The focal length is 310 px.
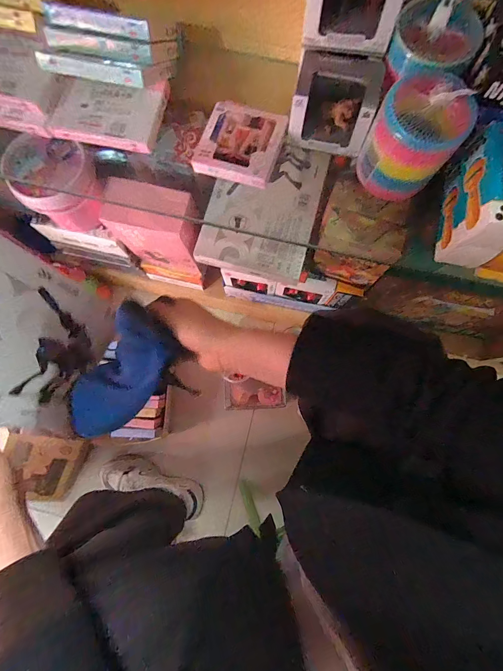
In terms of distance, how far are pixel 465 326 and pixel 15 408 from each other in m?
0.833

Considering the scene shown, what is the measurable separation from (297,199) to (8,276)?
1.436 feet

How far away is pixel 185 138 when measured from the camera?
57.0 centimetres

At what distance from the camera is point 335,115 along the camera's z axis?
0.397 meters

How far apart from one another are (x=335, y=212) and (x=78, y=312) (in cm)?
39.0

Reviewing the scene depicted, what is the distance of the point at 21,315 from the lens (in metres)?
0.332

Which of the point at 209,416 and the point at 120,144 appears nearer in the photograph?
the point at 120,144

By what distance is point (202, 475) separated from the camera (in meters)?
0.803

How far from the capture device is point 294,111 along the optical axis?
38.6 cm

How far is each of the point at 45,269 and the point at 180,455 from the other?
603mm

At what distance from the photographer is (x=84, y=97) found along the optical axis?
17.22 inches

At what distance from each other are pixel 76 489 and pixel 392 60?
1.004 meters

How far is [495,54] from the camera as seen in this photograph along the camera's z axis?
319 millimetres

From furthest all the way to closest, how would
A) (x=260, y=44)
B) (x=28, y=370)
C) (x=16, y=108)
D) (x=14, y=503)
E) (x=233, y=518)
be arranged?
(x=233, y=518)
(x=260, y=44)
(x=16, y=108)
(x=28, y=370)
(x=14, y=503)

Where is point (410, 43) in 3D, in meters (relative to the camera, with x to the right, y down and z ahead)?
(0.183, -0.338, 0.360)

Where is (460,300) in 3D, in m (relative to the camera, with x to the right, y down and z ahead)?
(0.396, -0.066, 0.592)

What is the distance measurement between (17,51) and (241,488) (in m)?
0.901

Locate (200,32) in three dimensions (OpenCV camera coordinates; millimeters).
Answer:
(-75, -448, 461)

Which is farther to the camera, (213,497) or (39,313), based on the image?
(213,497)

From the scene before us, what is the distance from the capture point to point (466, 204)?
35.0 centimetres

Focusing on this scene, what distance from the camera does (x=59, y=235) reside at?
0.637 metres

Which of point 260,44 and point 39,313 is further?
point 260,44

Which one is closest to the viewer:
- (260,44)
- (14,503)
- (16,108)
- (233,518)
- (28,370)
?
(14,503)
